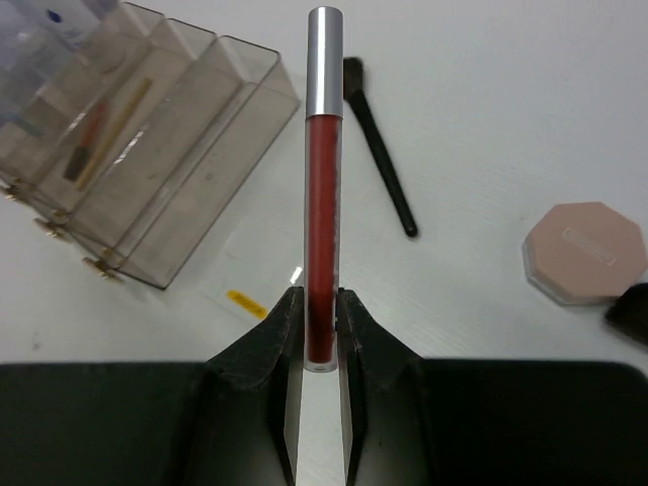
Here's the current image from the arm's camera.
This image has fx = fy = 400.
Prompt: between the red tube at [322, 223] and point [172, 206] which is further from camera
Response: Point [172, 206].

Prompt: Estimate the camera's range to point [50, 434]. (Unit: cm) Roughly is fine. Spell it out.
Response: Three centimetres.

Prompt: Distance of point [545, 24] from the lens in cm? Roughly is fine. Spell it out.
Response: Thirty-five centimetres.

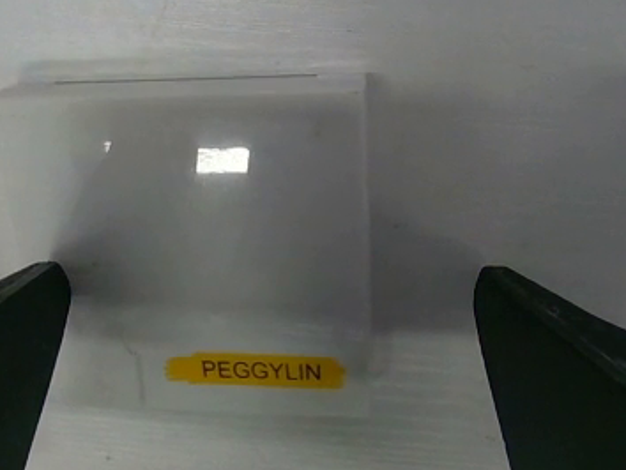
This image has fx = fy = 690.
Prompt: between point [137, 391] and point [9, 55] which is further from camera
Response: Point [137, 391].

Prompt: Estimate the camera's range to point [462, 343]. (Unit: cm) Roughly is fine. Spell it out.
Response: Sixteen centimetres.

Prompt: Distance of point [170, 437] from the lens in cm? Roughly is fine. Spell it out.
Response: Eighteen centimetres.

